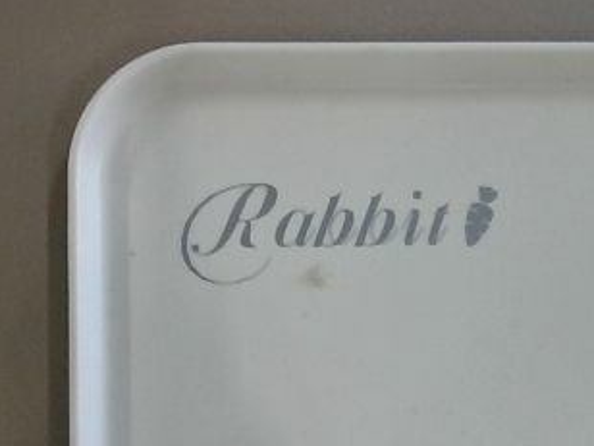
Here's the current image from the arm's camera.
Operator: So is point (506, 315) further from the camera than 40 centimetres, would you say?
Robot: no
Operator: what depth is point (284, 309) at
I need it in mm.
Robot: 244 millimetres
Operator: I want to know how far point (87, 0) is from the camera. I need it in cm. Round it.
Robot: 25 centimetres
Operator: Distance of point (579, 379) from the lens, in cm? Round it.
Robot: 25 centimetres
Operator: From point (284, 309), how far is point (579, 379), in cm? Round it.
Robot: 8 centimetres
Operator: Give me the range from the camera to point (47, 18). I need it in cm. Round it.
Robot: 25 centimetres
